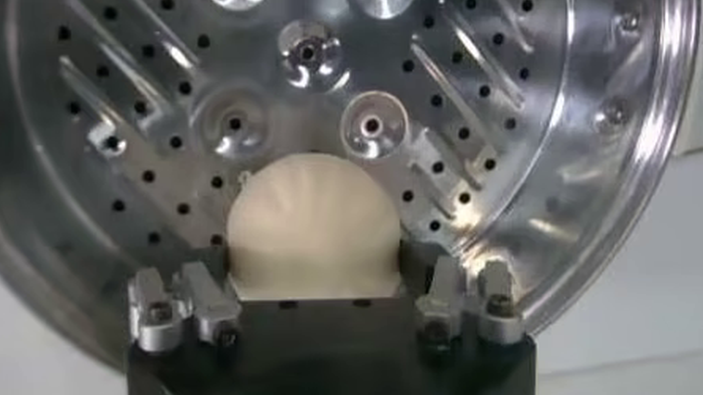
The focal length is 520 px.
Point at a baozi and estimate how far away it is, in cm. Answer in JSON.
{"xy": [313, 226], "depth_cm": 22.7}
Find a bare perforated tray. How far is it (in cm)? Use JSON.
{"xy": [111, 32], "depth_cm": 25.2}
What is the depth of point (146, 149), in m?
0.266
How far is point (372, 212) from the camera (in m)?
0.232
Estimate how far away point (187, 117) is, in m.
0.264
